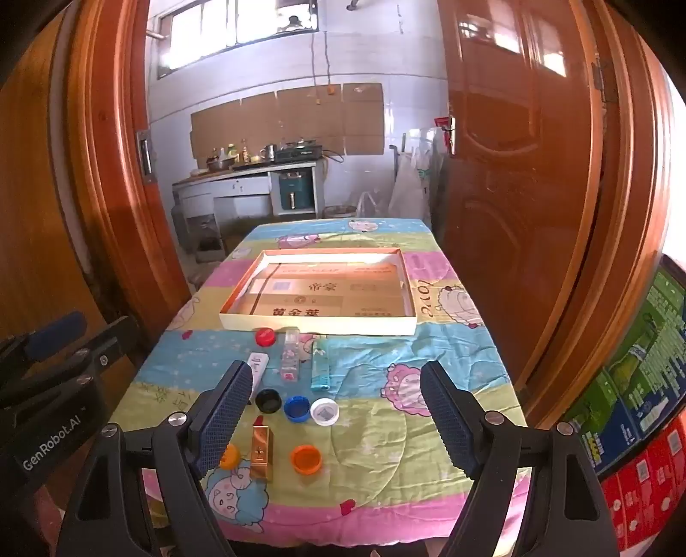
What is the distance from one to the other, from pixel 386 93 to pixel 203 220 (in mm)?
1859

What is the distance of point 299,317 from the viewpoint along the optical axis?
368 mm

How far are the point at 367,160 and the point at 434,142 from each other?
607 mm

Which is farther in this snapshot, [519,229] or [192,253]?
[192,253]

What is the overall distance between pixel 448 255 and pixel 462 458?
1.25 metres

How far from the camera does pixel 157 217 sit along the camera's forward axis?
375 millimetres

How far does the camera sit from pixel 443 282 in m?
0.48

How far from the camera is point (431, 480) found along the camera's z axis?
0.19 meters

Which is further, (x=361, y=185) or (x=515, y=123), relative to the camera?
(x=361, y=185)

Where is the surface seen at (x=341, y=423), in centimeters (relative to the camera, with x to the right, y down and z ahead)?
(0.3, 14.0, 26.0)

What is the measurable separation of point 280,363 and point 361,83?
7.446 feet

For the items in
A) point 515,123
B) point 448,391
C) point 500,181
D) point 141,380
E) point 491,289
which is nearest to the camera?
point 448,391

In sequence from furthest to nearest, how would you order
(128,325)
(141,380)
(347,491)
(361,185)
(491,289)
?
(361,185) → (491,289) → (141,380) → (347,491) → (128,325)

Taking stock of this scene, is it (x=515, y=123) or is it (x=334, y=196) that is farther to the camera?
(x=334, y=196)

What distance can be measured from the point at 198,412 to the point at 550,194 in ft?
2.25

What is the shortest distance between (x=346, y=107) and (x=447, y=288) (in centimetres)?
203.3

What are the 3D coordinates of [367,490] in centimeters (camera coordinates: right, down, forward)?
(2.7, 18.2, 19.4)

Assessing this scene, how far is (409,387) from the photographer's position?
29.2cm

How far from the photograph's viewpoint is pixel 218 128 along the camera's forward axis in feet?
6.26

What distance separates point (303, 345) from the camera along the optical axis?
0.36 m

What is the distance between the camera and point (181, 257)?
2273 mm

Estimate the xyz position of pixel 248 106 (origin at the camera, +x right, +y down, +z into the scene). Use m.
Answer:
(-0.786, -1.639, 1.805)

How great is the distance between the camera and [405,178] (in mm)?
1513
